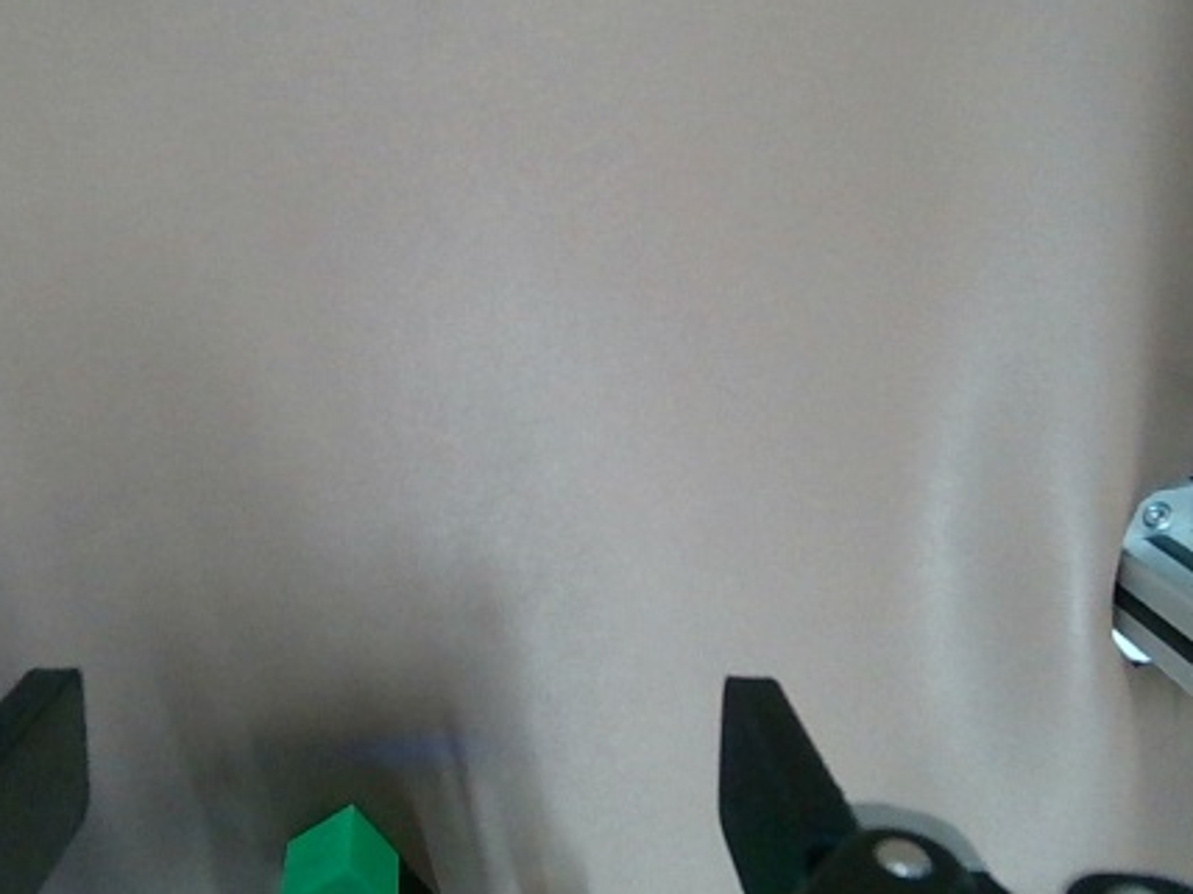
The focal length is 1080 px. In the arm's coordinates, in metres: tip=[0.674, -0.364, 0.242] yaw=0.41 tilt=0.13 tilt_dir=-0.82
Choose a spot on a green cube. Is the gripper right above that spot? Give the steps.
Green cube: pixel (341, 878)
Spot straight below the gripper: (417, 364)
Offset right in the image ≈ -0.037 m
Offset up in the image ≈ -0.200 m
Image right, in the arm's axes = (cos(yaw), sin(yaw)) = (cos(0.41), sin(0.41)) = (0.917, 0.399)
Image up, in the arm's axes = (-sin(yaw), cos(yaw)) = (-0.399, 0.917)
Move = offset right · image right + offset up · image up = -0.037 · (0.917, 0.399) + (-0.200) · (-0.399, 0.917) = (0.046, -0.198) m
Goal = tip + move = (0.674, -0.364) + (0.046, -0.198) = (0.720, -0.562) m
Distance to move = √(0.046² + (-0.198)²) = 0.203 m
Lined up (within 0.02 m)? 0.203 ≥ 0.02, so no
